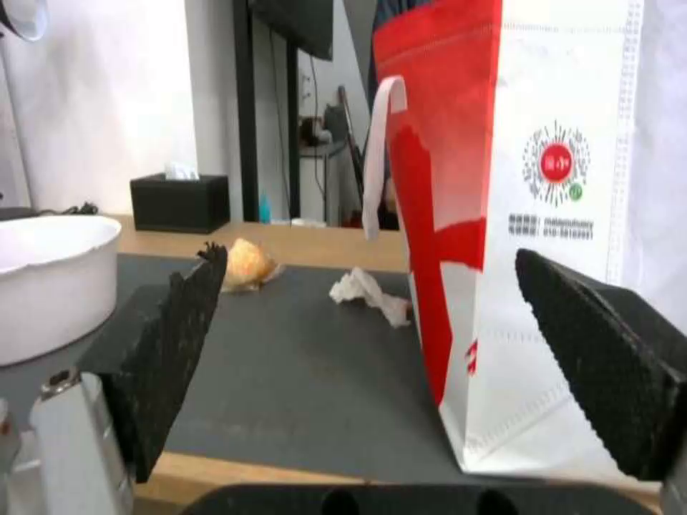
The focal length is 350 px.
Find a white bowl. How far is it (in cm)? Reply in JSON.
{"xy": [51, 276], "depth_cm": 39.5}
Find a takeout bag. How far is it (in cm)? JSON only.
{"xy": [515, 237], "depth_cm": 25.8}
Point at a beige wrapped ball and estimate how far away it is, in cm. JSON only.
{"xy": [247, 265], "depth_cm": 56.6}
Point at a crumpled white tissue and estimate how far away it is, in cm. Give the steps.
Position in the image: (368, 293)
Opposite edges: (338, 281), (407, 310)
Span in pixels = √((407 - 338)² + (310 - 281)²) = 75 px
Actual span ≈ 12.1 cm
Distance = focal length · actual span / span in pixels = 350 · 12.1 / 75 = 56.5 cm
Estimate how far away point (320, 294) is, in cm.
57.1
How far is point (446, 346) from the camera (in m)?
0.300
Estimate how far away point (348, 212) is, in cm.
301.9
